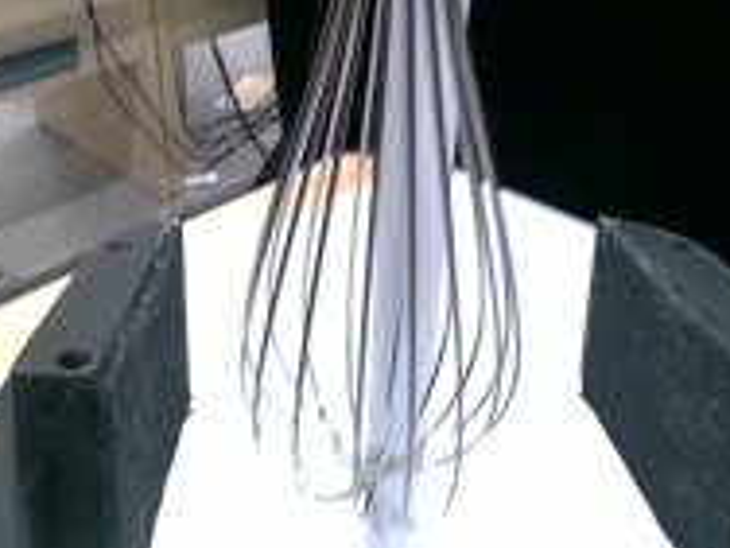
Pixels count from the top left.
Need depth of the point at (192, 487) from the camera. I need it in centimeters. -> 37.7 centimetres
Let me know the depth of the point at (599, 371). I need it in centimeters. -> 10.9 centimetres
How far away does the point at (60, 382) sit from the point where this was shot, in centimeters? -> 6.9 centimetres
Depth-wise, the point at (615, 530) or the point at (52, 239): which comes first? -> The point at (615, 530)
